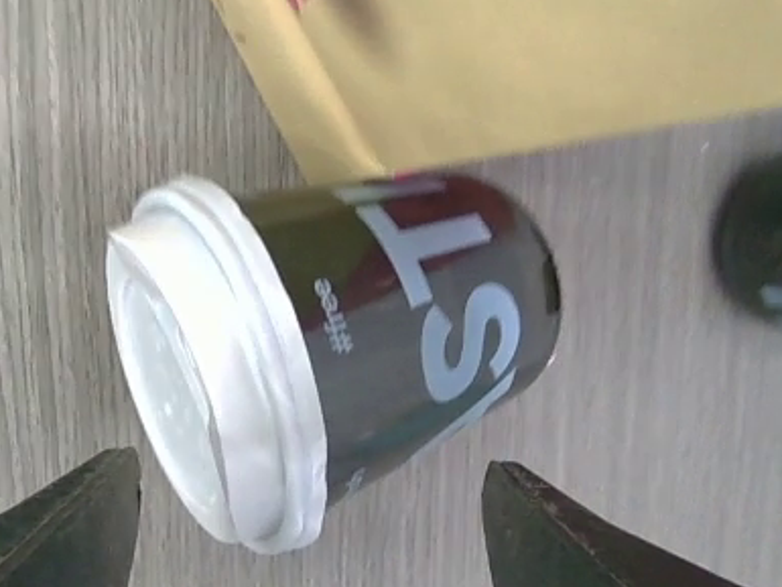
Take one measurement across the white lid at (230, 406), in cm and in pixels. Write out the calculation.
Actual size: about 8.4 cm
Endpoints: (158, 189), (279, 551)
Size in pixels = sqrt((279 - 158)^2 + (551 - 189)^2) = 382 px
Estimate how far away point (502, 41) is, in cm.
11.3
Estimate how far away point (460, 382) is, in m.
0.185
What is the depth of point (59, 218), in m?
0.217
